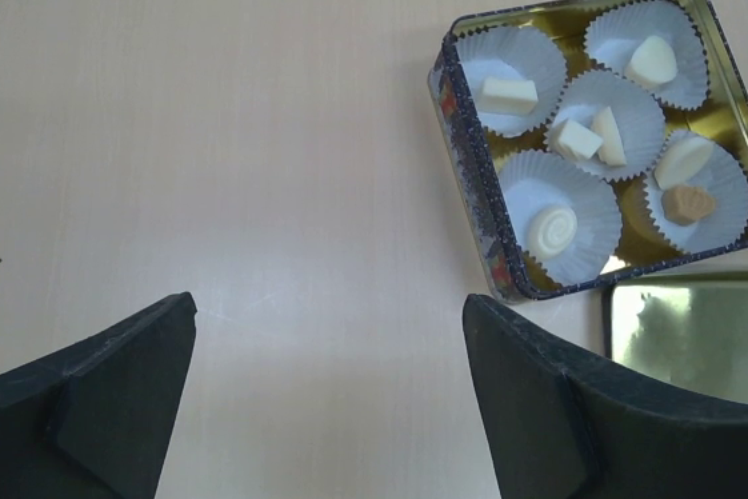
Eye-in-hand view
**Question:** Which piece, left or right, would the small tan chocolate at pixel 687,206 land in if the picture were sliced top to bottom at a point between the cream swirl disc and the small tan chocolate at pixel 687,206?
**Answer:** Right

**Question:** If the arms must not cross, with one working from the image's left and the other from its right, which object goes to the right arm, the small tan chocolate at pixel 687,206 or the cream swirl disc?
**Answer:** The small tan chocolate

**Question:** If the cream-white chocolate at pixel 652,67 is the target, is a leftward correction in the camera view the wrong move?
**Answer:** Yes

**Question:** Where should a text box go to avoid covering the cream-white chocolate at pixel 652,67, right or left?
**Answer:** Left

